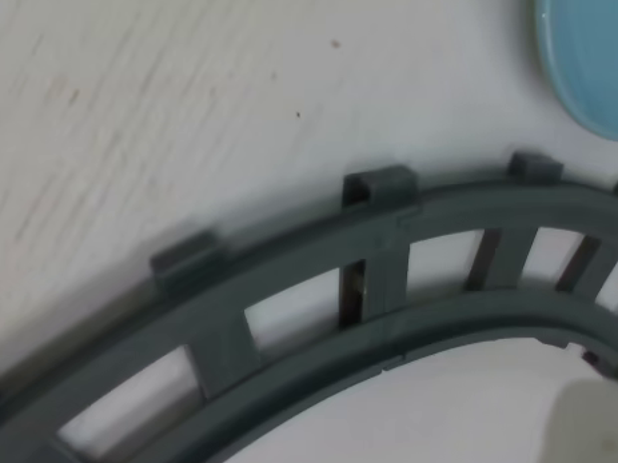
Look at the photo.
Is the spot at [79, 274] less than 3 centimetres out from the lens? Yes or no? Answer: no
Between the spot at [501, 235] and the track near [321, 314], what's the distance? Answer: ~39 millimetres
